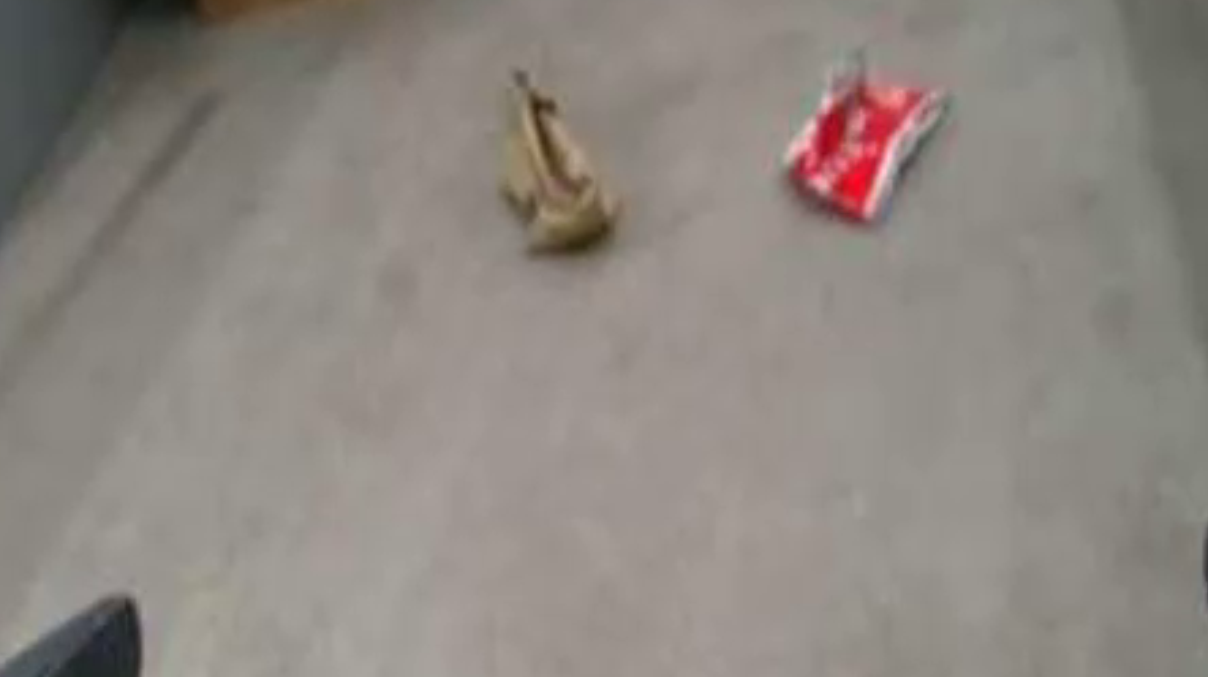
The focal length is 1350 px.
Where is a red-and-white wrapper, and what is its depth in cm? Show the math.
Location: (847, 159)
Edges: (817, 110), (907, 162)
Span in the image = √((907 − 817)² + (162 − 110)²) = 104 px
Actual span ≈ 7.6 cm
Distance from the camera = focal length × actual span ÷ span in the image = 1350 × 7.6 ÷ 104 = 98.7 cm
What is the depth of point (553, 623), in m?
0.781
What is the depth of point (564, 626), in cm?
77.9
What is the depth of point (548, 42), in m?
1.402
